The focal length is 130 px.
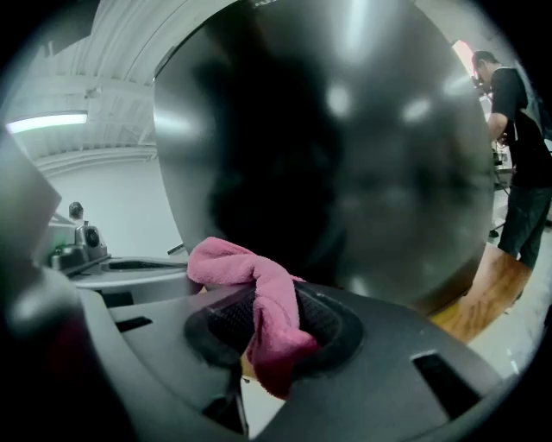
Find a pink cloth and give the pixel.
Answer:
(231,258)

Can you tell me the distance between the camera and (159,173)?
8.108ft
